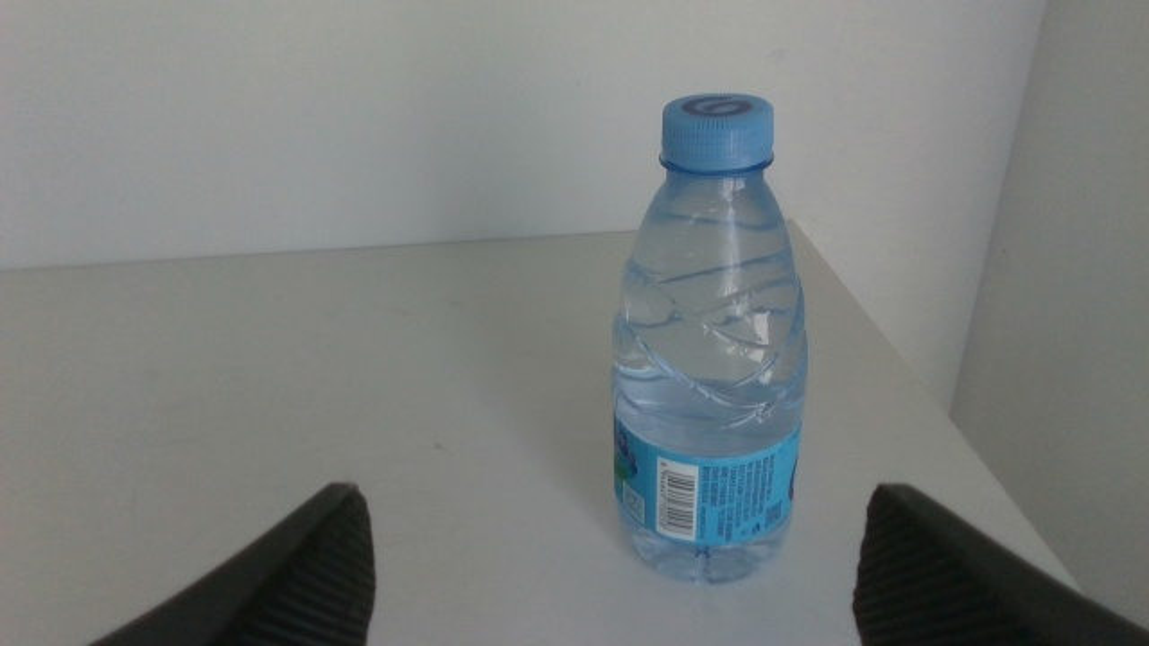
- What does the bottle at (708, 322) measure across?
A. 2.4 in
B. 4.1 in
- A
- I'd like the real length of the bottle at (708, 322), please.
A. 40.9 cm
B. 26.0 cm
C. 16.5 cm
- C
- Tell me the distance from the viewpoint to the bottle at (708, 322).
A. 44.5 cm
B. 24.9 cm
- B
